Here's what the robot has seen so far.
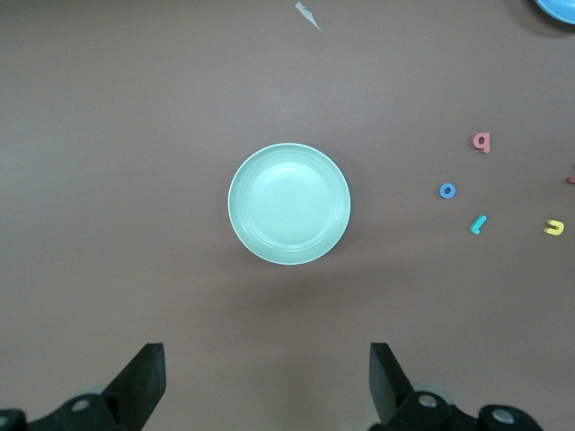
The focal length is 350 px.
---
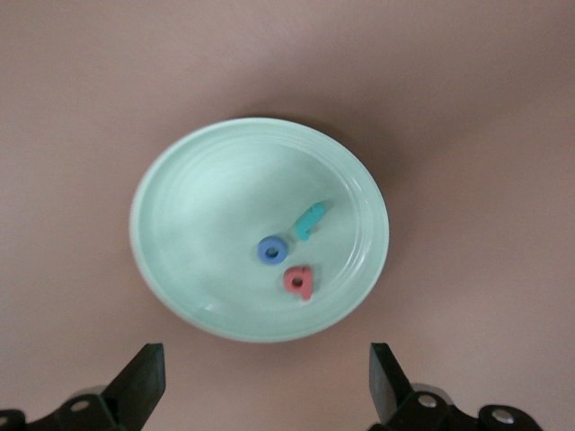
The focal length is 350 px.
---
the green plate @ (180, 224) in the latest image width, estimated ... 7.7 inches
